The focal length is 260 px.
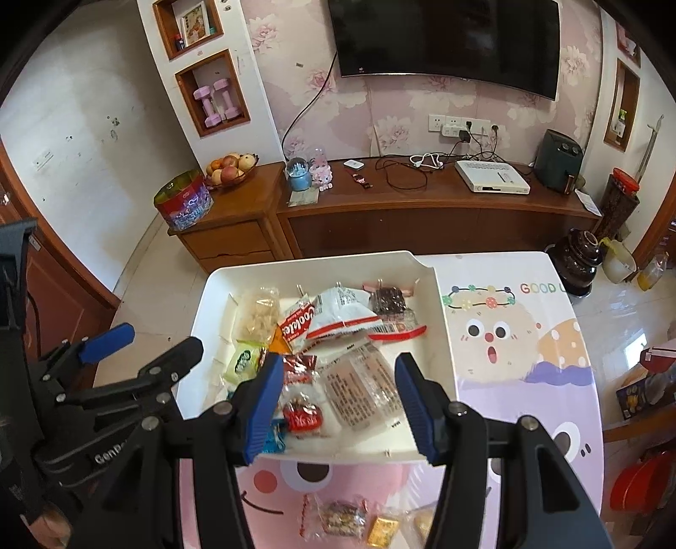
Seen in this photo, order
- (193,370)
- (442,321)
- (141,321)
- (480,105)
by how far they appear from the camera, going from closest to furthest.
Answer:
(442,321) → (193,370) → (480,105) → (141,321)

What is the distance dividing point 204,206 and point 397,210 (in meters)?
0.784

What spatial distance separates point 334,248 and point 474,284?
916 millimetres

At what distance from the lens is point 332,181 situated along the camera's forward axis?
3.576ft

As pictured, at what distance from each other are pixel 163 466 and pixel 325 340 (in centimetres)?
30.0

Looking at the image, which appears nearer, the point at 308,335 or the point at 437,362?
the point at 437,362

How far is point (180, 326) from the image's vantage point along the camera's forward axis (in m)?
1.213

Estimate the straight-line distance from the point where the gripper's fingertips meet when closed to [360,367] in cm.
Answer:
16.4

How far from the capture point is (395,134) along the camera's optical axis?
1.065 m

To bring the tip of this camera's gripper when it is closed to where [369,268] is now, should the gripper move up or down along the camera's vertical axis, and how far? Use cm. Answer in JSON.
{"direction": "up", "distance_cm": 6.5}

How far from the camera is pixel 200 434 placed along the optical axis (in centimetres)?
6.0

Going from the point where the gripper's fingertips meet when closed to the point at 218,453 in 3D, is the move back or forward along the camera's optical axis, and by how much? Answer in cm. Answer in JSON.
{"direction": "back", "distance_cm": 7.4}

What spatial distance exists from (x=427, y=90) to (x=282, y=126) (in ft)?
2.303

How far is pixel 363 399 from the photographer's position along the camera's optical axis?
260 millimetres

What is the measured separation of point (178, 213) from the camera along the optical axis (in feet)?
2.701

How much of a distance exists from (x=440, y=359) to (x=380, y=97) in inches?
44.92

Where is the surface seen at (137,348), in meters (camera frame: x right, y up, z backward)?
(-1.198, -0.345, -1.170)

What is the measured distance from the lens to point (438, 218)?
101.4 cm

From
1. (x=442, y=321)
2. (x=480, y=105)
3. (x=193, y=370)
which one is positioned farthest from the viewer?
(x=480, y=105)

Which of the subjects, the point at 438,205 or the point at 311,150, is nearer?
the point at 438,205

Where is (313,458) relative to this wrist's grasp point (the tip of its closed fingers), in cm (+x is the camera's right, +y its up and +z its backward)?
(-2.6, -12.4, -8.0)

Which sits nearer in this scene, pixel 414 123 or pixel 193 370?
pixel 193 370

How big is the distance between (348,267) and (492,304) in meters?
0.225

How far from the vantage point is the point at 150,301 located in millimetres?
1364

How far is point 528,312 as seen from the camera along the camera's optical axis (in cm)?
32.2

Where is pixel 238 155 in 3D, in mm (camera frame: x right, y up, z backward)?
(-442, 597, -969)

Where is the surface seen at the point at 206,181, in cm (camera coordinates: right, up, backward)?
(-58.8, 48.7, -96.9)
